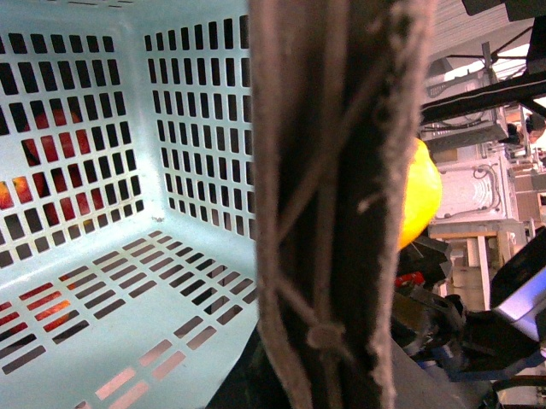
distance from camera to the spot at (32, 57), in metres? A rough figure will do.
0.24
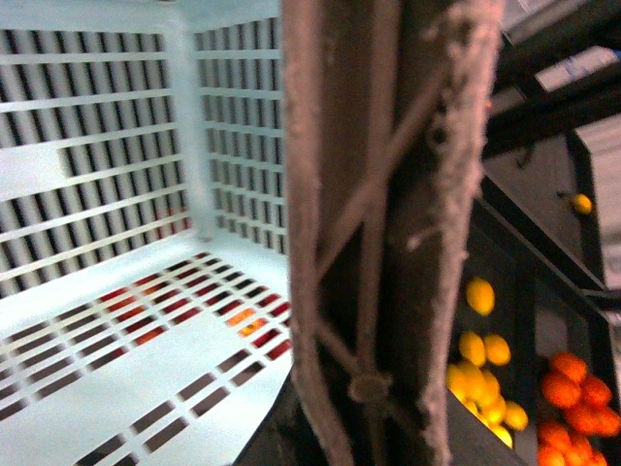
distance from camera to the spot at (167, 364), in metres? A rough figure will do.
0.26
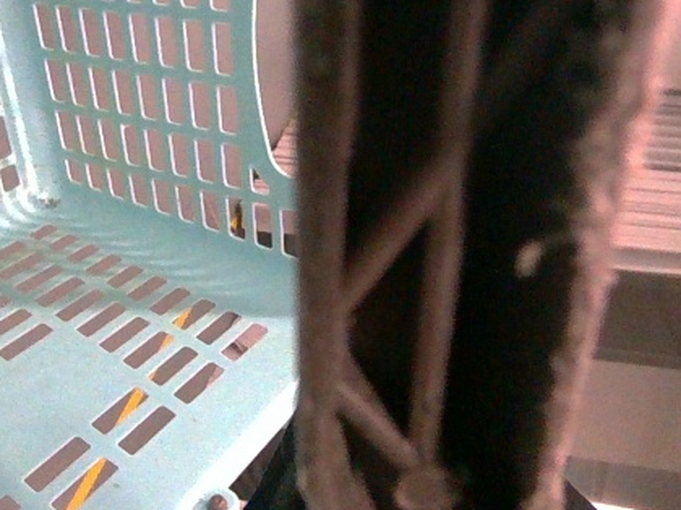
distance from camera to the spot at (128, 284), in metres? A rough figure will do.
0.31
